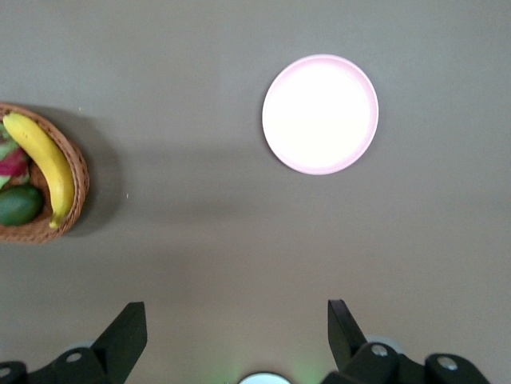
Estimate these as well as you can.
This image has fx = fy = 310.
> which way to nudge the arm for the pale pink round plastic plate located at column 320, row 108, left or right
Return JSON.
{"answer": "right"}
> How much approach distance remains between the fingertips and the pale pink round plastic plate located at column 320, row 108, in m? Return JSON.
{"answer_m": 0.392}
